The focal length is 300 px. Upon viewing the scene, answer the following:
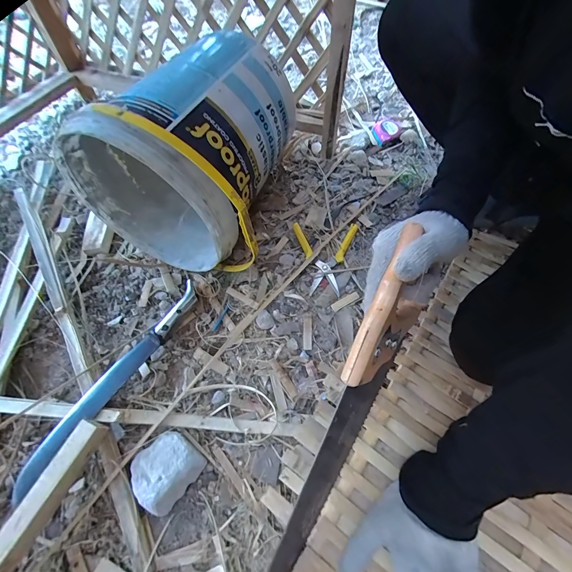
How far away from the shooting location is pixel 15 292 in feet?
1.920

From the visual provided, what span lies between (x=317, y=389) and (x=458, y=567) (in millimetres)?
260

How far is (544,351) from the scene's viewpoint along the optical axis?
304 millimetres

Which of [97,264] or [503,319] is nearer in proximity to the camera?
[503,319]

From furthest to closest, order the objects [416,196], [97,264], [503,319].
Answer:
[416,196], [97,264], [503,319]

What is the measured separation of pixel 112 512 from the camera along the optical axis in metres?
0.451

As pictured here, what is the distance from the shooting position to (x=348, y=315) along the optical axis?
570 millimetres

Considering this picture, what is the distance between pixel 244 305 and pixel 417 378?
323mm

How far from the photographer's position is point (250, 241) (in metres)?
0.475

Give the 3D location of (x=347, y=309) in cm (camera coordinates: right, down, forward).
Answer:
(11.7, 4.4, 57.7)

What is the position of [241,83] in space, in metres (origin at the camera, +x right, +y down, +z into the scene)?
(-0.075, -0.345, 0.518)

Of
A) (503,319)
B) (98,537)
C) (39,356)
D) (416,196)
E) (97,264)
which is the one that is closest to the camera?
(503,319)

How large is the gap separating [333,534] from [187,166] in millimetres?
492

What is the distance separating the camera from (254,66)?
555 mm

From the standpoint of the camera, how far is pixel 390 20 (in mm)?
488

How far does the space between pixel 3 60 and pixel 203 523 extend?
1.018 m

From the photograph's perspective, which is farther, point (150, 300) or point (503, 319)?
point (150, 300)

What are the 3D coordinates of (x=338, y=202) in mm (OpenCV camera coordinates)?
(119, -190, 696)

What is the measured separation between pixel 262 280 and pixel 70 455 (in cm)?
39.7

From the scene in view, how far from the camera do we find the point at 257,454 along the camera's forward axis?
462 millimetres

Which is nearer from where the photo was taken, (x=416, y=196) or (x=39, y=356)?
(x=39, y=356)

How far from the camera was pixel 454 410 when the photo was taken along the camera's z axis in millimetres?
420

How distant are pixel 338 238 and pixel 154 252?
1.296 feet
